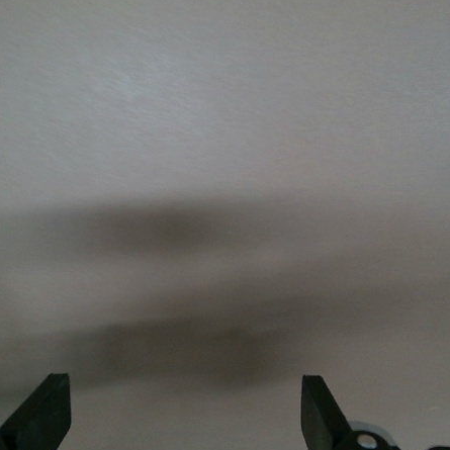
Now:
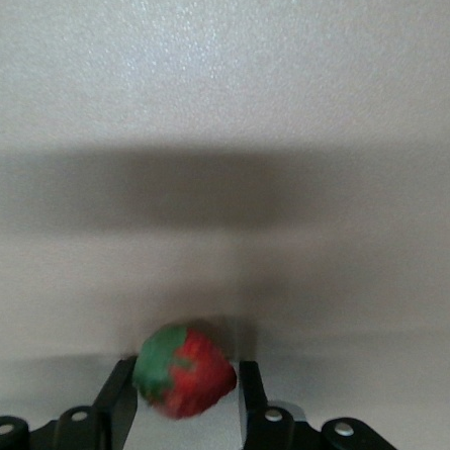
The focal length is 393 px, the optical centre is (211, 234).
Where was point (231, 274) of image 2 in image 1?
[203, 383]
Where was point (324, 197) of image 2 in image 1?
[254, 333]
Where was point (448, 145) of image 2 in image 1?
[320, 298]
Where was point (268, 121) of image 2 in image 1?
[218, 296]
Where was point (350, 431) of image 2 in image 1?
on the gripper
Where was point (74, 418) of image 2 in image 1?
on the gripper
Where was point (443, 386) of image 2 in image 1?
hidden
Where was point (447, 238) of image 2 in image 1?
[328, 348]
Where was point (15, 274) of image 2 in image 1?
hidden
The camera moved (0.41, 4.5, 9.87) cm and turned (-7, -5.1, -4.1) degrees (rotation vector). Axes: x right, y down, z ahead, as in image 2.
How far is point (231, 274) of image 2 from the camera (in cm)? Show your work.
Match in image 1: (203, 383)
Lens distortion: small
With the camera's turn undone = (203, 383) rotated by (7, 5.1, 4.1) degrees = (229, 331)
Parallax in y = 331 - 274 = 57 px
Pixels from centre = 331 - 234 = 97 px
Depth = (focal length * move down - pixels from centre * move ahead) / parallax = (393 * 4.5 - 97 * 9.87) / 57 = (1768.5 - 957.39) / 57 = 811.11 / 57 = 14.2 cm
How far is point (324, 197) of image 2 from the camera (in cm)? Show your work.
Match in image 1: (254, 333)
Lens distortion: small
With the camera's turn undone = (254, 333) rotated by (7, 5.1, 4.1) degrees = (283, 288)
Parallax in y = 288 - 197 = 91 px
Pixels from centre = 288 - 234 = 54 px
Depth = (focal length * move down - pixels from centre * move ahead) / parallax = (393 * 4.5 - 54 * 9.87) / 91 = (1768.5 - 532.98) / 91 = 1235.52 / 91 = 13.6 cm
